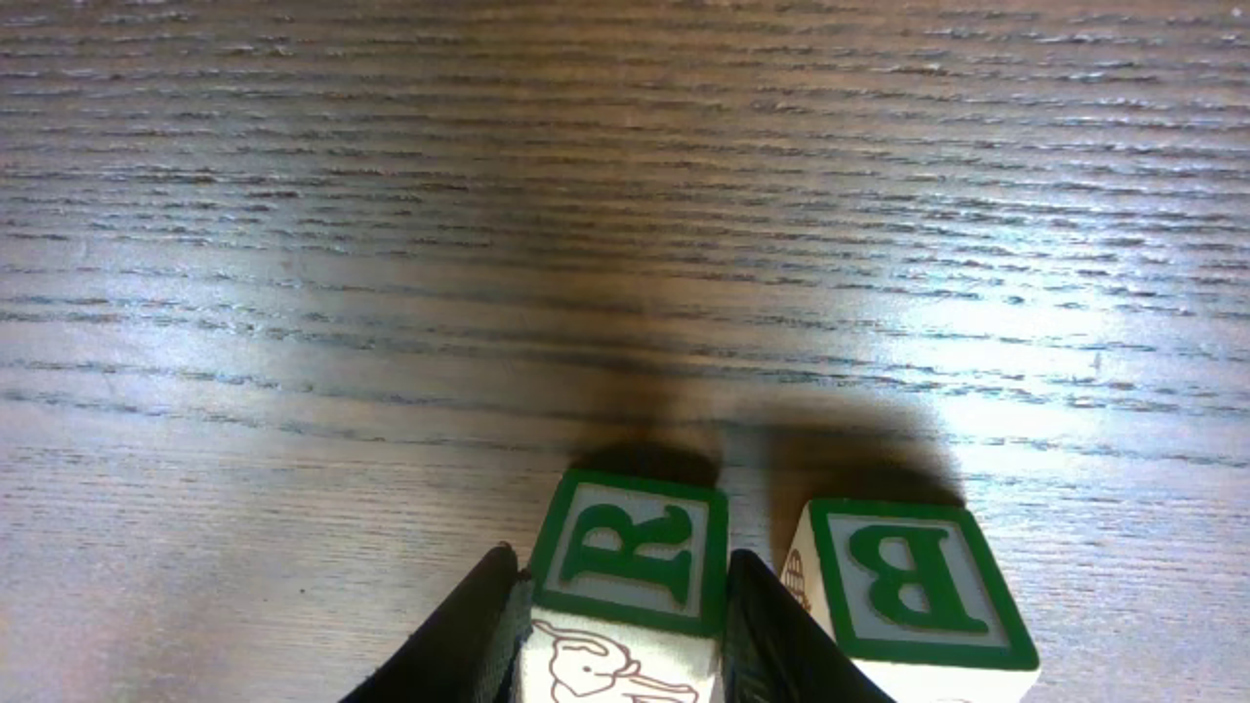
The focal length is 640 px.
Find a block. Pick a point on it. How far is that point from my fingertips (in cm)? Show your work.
Where the fingertips would meet: pixel (618, 582), depth ≈ 9.5 cm
Block: pixel (631, 553), depth ≈ 9.1 cm
Ahead = object depth - fingertip depth = 9.1 - 9.5 = -0.4 cm
Right of the fingertips ≈ 0.2 cm
Down from the fingertips ≈ -0.6 cm
Total distance = √(ahead² + right² + down²) = √((-0.4)² + 0.2² + (-0.6)²) = 0.7 cm
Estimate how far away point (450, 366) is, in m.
0.100
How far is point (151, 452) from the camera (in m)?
0.118
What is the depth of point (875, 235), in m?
0.082
